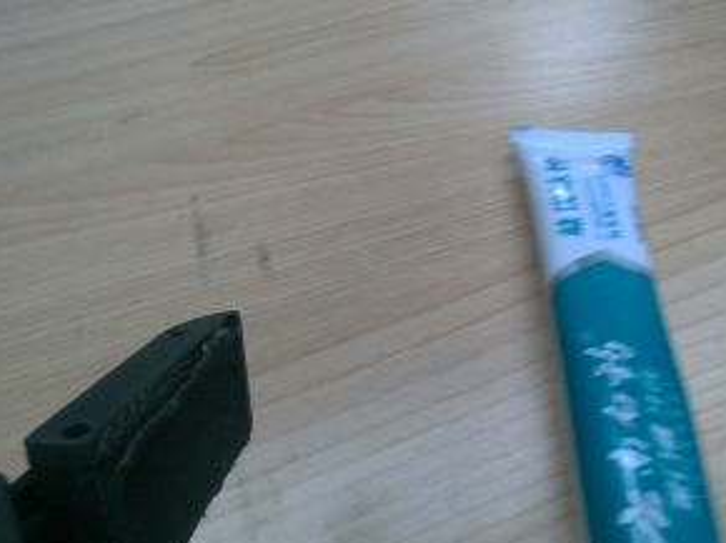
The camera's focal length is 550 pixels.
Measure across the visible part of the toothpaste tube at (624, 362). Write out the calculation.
Physical span ≈ 3.1 cm
Opposite edges: (563, 373), (672, 354)
Apparent span = √((672 − 563)² + (373 − 354)²) = 111 px
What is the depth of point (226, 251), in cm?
19.2
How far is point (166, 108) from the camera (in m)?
0.23
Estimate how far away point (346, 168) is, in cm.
21.1
